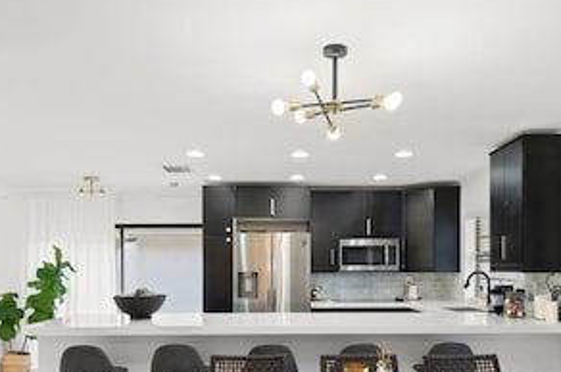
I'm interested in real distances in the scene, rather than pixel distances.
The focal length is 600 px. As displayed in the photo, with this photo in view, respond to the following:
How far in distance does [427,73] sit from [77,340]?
127 inches

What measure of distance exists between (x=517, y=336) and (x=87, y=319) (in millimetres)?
3541

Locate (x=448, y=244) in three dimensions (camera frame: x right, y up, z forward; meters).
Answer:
(2.02, -0.72, 7.11)

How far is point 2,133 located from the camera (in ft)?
15.7

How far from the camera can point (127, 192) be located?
7.90 m

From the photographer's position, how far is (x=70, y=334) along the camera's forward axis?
14.3 ft

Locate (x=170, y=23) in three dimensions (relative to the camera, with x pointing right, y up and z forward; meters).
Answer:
(-0.49, 0.70, 2.79)

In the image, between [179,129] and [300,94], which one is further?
[179,129]

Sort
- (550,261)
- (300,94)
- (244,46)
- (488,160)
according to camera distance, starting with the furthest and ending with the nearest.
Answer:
1. (488,160)
2. (550,261)
3. (300,94)
4. (244,46)

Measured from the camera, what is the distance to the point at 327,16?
106 inches

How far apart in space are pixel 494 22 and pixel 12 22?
212 centimetres

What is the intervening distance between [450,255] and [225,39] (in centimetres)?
498

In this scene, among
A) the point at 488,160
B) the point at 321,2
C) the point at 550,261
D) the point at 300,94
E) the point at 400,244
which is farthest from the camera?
the point at 400,244

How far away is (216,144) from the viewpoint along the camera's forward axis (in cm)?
523

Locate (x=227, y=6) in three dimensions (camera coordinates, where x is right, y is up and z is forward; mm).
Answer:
(-218, 729, 2616)

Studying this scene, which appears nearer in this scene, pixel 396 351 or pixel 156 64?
pixel 156 64

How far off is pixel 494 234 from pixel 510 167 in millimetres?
609

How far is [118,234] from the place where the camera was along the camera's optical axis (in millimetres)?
7826

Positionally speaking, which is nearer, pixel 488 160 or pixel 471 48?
pixel 471 48

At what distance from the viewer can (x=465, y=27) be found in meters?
2.84

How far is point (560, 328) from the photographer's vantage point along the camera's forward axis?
440 centimetres

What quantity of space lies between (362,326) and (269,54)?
2190mm

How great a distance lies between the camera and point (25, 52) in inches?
123
